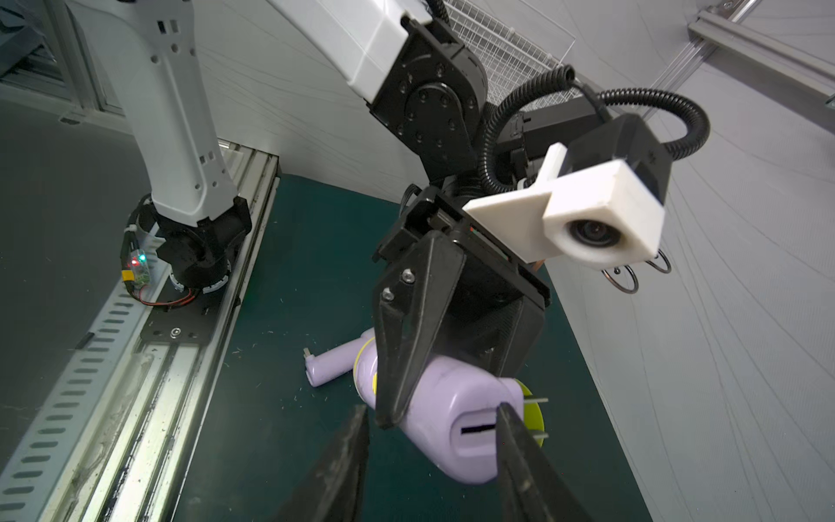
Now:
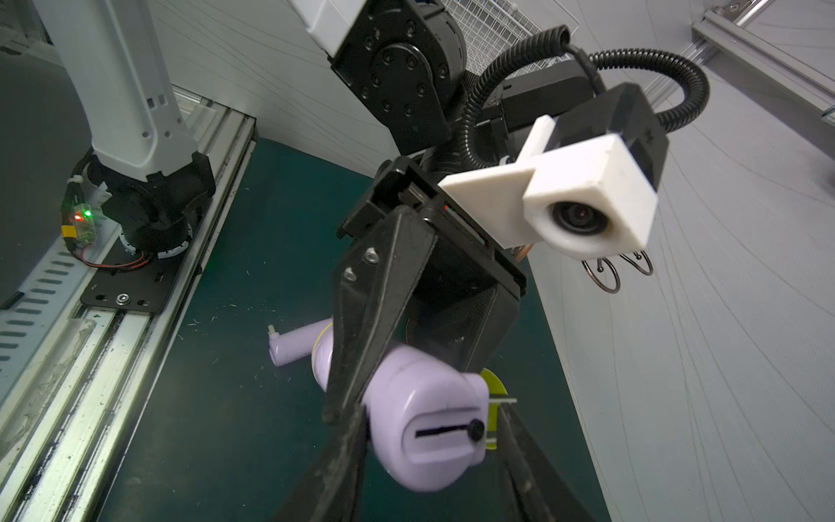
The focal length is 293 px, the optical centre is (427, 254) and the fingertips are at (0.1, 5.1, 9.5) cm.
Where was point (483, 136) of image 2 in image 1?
[504, 163]
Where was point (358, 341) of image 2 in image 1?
[401, 353]
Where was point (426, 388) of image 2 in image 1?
[467, 390]
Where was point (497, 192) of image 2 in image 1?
[518, 213]
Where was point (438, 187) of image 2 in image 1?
[462, 211]
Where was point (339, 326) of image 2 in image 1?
[381, 341]
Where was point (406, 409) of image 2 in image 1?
[452, 408]
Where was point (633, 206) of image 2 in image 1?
[642, 220]
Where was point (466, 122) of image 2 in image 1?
[485, 149]
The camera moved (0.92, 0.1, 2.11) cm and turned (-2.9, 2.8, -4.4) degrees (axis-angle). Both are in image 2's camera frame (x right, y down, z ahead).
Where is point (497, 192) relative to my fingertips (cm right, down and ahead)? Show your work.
Same point in image 1: (518, 213)
Lens distortion: small, but non-square pixels can throw off triangulation
Depth by eye ~ 12.6 cm
Right of the camera ~ 3.0 cm
Down from the camera ~ -2.5 cm
From the fingertips = (right, down, depth) - fingertips = (3.0, -2.5, 12.6) - (0.1, 5.1, 9.5) = (2.9, -7.6, 3.1) cm
Would the fingertips close on that exact spot? no
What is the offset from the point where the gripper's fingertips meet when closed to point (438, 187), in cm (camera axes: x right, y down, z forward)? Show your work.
Same point in image 1: (462, 211)
Lens distortion: small
With the camera's turn undone = (462, 211) rotated by (2.9, -2.8, 4.4) degrees = (452, 198)
Disparity in x = 452 - 438 = 14 px
Pixels from centre = 452 - 427 = 25 px
Depth = (focal length * move right - pixels from centre * move ahead) / disparity = (293 * 0.92 - 25 * 2.11) / 14 = (269.56 - 52.75) / 14 = 216.81 / 14 = 15.5 cm
Right of the camera ~ 0.6 cm
Down from the camera ~ -3.3 cm
From the fingertips = (right, down, depth) - fingertips = (0.6, -3.3, 15.5) - (0.1, 5.1, 9.5) = (0.5, -8.4, 6.0) cm
Would the fingertips close on that exact spot? no
